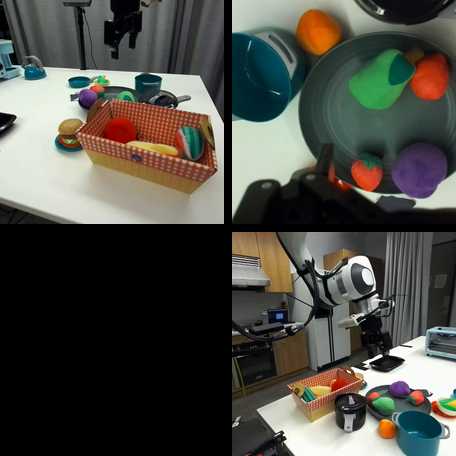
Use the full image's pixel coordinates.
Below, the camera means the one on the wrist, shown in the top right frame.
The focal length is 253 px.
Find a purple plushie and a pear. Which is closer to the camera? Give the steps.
Purple plushie: pixel (419, 170), depth ≈ 34.6 cm
Pear: pixel (379, 84), depth ≈ 29.4 cm
Compare the depths: 29.4 < 34.6
Closer: pear
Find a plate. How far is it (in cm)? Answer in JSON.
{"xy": [385, 124], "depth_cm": 39.1}
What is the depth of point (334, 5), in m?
0.331
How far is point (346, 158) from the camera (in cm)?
42.3
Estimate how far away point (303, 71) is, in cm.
34.2
